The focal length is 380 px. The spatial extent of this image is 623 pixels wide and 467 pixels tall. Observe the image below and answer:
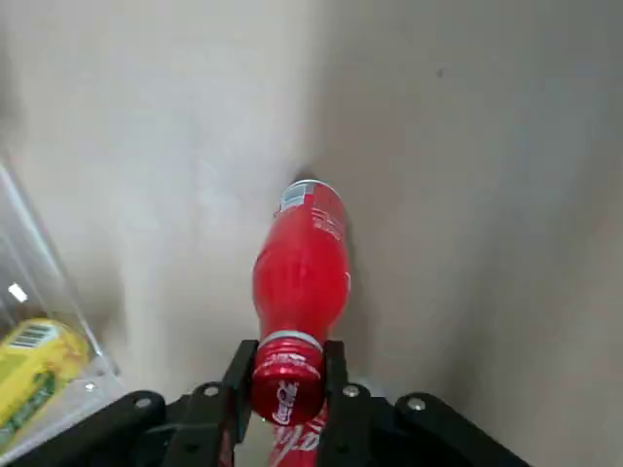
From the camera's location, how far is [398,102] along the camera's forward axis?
0.279 m

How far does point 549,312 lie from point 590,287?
0.130 ft

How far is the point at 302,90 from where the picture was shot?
11.01 inches

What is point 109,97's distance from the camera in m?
0.288

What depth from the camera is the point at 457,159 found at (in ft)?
0.962

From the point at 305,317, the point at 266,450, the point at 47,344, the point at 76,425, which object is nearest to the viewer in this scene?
the point at 76,425

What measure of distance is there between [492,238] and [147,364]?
0.354 meters

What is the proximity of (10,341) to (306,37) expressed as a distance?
360 mm

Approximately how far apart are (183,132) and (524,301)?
0.327 m

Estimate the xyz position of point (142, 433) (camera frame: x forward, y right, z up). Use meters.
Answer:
(0.098, -0.045, -0.051)

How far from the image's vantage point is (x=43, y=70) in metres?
0.283

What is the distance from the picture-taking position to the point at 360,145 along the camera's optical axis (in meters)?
0.293

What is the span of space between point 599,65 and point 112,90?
35.5cm

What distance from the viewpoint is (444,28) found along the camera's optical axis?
259 mm

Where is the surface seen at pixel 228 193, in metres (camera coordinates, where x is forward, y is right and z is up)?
(0.313, -0.070, 0.038)

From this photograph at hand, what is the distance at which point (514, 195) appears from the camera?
30.2 centimetres

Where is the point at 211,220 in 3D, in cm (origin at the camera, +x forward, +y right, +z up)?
(32.3, -8.7, 1.6)

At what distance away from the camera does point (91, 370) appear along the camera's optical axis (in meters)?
0.392

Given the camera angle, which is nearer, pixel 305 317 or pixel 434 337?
pixel 305 317

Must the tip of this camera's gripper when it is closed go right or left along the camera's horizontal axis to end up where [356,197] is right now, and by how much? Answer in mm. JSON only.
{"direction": "right", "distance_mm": 44}

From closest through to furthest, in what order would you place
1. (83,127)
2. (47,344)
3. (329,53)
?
1. (329,53)
2. (83,127)
3. (47,344)

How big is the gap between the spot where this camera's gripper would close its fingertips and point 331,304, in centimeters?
3.6

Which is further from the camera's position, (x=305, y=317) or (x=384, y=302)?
(x=384, y=302)

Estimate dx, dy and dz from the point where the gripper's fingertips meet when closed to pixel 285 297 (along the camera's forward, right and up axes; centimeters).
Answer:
(1.4, -0.4, 2.5)

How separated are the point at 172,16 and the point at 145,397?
0.263 metres

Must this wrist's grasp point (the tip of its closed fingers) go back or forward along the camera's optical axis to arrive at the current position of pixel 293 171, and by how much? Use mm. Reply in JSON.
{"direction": "forward", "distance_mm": 147}

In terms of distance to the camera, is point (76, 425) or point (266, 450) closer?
point (76, 425)
